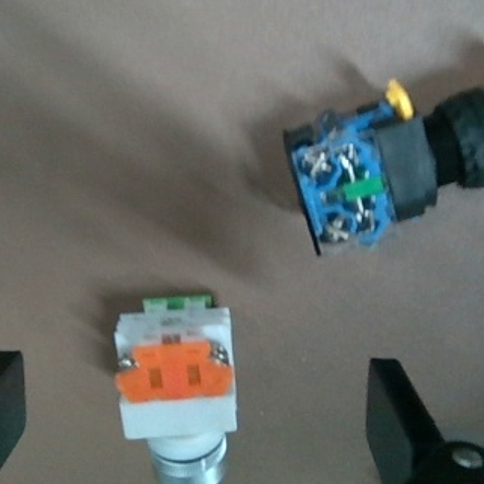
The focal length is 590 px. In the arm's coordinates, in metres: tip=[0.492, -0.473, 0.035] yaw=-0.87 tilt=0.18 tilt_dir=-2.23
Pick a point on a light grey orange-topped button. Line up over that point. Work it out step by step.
Light grey orange-topped button: at (177, 382)
Where the gripper would land: (198, 368)
Offset right in the image ~ -0.007 m
Offset up in the image ~ -0.003 m
Image right, in the arm's axes = (cos(yaw), sin(yaw)) = (cos(-0.87), sin(-0.87)) = (0.645, -0.764)
Image up, in the arm's axes = (-sin(yaw), cos(yaw)) = (0.764, 0.645)
Move = offset right * image right + offset up * image up = -0.007 * (0.645, -0.764) + (-0.003) * (0.764, 0.645) = (-0.007, 0.003) m
Goal = tip + move = (0.492, -0.473) + (-0.007, 0.003) = (0.485, -0.470) m
Length of the move = sqrt((-0.007)**2 + 0.003**2) = 0.008 m
Lined up already (within 0.02 m)? 0.008 < 0.02, so yes
